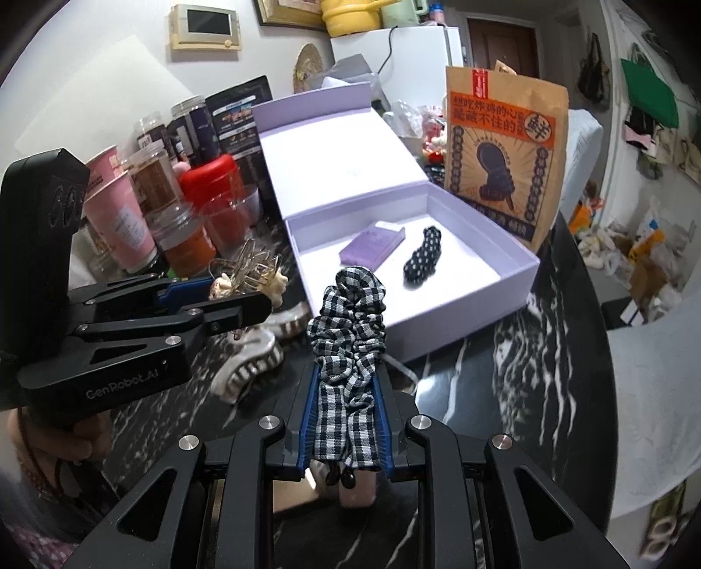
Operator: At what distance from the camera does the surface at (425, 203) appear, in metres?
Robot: 0.391m.
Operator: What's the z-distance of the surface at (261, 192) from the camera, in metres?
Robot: Looks like 0.472m.
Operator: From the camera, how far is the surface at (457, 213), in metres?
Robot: 0.327m.
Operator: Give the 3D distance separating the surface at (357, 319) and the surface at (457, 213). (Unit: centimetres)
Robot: About 28.2cm apart.
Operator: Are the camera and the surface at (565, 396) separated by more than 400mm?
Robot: No.
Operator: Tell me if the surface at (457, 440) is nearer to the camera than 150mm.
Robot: Yes.
